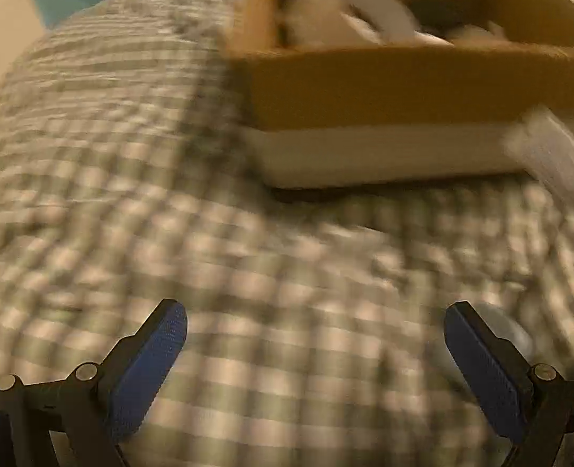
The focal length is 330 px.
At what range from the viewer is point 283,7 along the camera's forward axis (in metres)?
0.23

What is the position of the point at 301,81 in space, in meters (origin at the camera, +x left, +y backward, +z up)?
(-0.005, -0.123, 0.062)

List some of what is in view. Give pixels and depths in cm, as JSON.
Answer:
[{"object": "box", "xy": [411, 98], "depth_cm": 12.8}]

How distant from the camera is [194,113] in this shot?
20.9 centimetres

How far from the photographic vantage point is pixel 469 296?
0.546 ft

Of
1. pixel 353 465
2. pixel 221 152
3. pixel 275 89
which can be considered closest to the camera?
pixel 353 465

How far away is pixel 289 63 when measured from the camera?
11.6cm

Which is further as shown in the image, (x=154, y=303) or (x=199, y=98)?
(x=199, y=98)

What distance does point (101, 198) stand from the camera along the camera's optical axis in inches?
5.74

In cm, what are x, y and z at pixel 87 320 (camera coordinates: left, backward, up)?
(7.9, -10.7, -3.5)

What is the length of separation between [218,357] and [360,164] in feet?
0.39

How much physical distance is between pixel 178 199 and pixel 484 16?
305mm

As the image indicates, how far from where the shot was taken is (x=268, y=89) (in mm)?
127

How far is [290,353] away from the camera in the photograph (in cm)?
12.4

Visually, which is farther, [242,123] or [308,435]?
[242,123]

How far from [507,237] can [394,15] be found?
0.18 meters

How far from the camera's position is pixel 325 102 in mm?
132

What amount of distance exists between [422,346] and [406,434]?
0.05 meters
